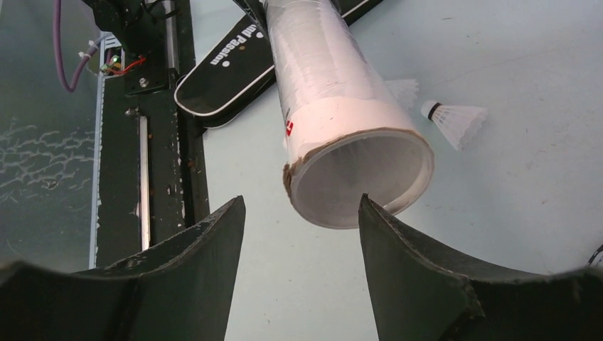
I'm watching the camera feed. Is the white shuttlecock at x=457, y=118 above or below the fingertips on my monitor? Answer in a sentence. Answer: In the picture, the white shuttlecock at x=457, y=118 is above the fingertips.
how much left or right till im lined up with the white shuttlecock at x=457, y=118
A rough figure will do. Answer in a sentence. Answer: To line the gripper up with the white shuttlecock at x=457, y=118, it needs to move 202mm to the right.
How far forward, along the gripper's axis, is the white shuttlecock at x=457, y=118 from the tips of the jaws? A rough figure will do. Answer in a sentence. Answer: Moving straight along its axis, the tool tip reaches the level of the white shuttlecock at x=457, y=118 after 220mm.
